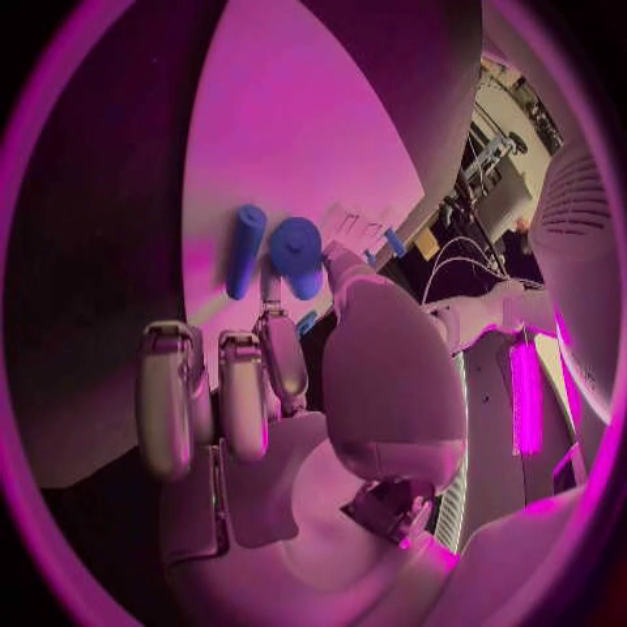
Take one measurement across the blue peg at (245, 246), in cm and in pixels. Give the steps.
Physical span: about 5.0 cm
Endpoints: (236, 300), (253, 205)
Span in pixels = sqrt((253 - 236)^2 + (300 - 205)^2) = 97 px
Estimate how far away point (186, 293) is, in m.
0.090
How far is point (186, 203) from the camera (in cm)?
5.6
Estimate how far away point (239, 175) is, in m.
0.065
